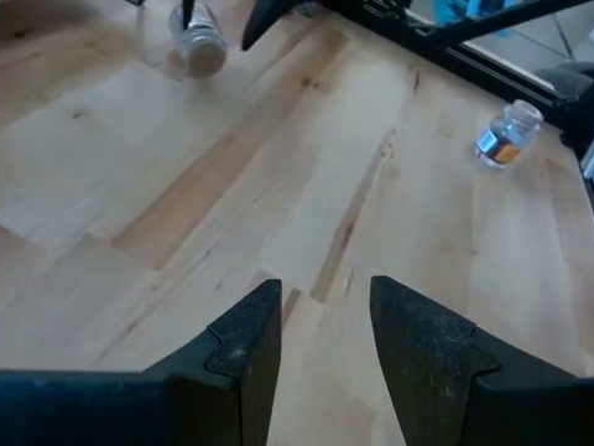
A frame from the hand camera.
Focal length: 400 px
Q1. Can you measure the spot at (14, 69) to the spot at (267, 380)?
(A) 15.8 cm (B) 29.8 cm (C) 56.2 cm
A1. (B)

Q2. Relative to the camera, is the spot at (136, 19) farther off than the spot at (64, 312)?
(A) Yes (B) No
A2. (A)

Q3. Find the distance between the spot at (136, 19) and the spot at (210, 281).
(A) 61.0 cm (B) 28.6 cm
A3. (B)

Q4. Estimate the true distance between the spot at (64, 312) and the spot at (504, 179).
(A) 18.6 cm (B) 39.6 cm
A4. (B)

